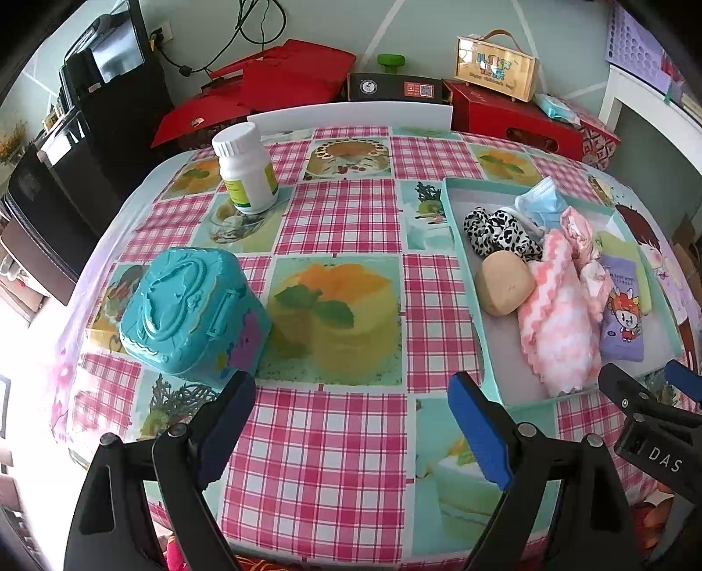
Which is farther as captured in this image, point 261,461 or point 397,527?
point 261,461

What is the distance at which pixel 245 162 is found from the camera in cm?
23.1

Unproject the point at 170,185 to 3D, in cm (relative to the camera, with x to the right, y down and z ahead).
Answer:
(-30.9, -20.0, 35.6)

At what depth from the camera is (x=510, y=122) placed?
0.399 metres

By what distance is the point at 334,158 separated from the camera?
1.112 feet

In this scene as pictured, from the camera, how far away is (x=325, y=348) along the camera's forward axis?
7.83 inches

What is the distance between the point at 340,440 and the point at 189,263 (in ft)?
0.483

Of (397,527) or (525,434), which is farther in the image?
(397,527)

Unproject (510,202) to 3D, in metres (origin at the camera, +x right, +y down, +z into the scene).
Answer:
(0.189, -0.117, 0.261)

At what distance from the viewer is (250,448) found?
16.1 cm

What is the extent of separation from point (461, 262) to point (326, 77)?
1.440 feet

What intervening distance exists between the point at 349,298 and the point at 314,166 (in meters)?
0.219

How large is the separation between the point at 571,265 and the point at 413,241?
0.148 metres

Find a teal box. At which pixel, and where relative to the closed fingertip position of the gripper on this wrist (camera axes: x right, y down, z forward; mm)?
(192, 312), offset (-82, -29, -7)

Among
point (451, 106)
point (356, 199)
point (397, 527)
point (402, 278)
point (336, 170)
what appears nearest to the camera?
point (397, 527)

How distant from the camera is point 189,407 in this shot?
0.177 meters

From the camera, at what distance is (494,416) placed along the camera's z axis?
0.247 ft

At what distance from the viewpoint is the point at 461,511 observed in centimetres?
12.5
